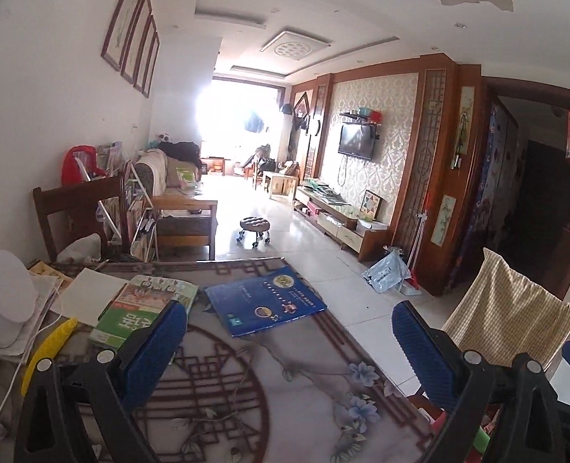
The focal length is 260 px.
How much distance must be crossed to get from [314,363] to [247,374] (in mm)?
131

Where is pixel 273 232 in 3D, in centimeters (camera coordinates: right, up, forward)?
(-14.4, -1.3, 316.1)

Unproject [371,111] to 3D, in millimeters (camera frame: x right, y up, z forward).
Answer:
(1063, 1487, 2791)

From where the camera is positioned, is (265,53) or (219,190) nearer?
(265,53)

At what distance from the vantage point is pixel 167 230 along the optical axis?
194.9 cm

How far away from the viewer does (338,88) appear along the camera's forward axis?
3525mm

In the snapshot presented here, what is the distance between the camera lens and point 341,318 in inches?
68.66

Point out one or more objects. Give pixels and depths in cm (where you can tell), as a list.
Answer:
- small wheeled stool [255,229]: 264.2 cm
- green book [140,314]: 45.9 cm
- yellow strip [47,352]
- wooden chair [78,215]: 73.9 cm
- blue book [265,306]: 58.1 cm
- wall-mounted television [356,146]: 315.8 cm

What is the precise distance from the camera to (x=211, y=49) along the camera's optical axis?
8.778 feet

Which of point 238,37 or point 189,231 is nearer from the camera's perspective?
point 189,231

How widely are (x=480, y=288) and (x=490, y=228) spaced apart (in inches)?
100.13

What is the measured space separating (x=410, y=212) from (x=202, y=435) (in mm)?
2601

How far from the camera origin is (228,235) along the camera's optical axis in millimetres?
2834

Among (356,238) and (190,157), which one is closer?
(356,238)

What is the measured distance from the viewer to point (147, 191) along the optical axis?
1807mm

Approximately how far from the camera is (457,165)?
6.181ft

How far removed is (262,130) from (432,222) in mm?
4111

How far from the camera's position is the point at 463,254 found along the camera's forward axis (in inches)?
81.38
